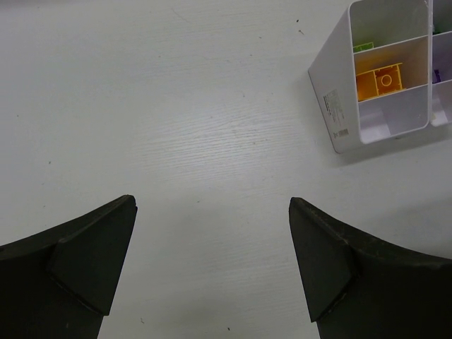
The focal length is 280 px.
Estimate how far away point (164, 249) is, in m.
0.38
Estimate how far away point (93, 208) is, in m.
0.39
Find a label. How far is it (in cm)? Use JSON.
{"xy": [332, 99], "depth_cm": 37.0}
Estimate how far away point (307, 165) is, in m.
0.40
